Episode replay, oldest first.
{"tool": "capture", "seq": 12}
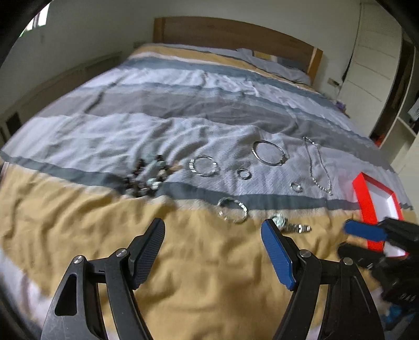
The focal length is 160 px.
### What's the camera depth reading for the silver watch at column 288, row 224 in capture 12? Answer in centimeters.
19.0

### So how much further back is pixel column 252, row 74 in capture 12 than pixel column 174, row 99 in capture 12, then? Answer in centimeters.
49.7

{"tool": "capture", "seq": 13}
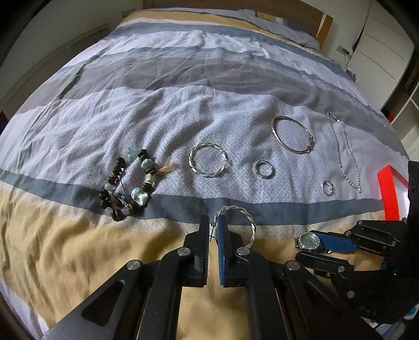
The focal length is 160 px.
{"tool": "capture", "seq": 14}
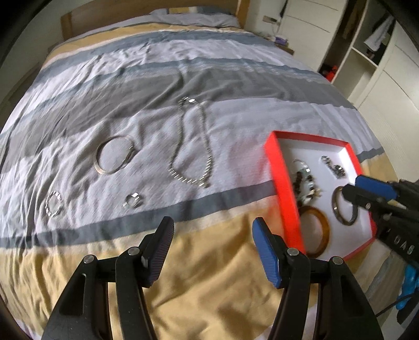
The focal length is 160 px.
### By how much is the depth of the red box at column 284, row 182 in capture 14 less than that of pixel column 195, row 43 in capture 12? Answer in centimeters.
101.6

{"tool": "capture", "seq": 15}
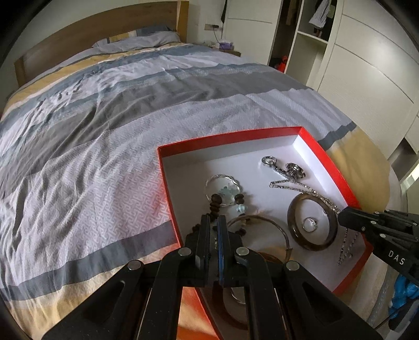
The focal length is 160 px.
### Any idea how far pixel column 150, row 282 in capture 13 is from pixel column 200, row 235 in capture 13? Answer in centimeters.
4.2

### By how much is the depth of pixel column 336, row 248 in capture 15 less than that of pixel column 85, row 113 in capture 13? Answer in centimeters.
3.8

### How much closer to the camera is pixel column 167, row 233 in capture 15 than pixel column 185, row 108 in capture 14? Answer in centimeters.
13.0

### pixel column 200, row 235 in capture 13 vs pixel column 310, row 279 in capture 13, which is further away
pixel column 200, row 235 in capture 13

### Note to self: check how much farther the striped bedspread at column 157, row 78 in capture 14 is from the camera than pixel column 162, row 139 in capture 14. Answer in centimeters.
8.9

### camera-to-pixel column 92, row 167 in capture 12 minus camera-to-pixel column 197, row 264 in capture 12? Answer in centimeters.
5.6

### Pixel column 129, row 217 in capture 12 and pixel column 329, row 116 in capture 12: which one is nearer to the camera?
pixel column 129, row 217 in capture 12

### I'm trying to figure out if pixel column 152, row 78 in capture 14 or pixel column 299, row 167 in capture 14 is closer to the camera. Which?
pixel column 299, row 167 in capture 14

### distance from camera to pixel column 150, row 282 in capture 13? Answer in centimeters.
6.3

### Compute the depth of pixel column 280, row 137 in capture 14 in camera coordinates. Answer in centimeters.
22.9

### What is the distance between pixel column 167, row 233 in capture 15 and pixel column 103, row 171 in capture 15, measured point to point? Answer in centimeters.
11.7

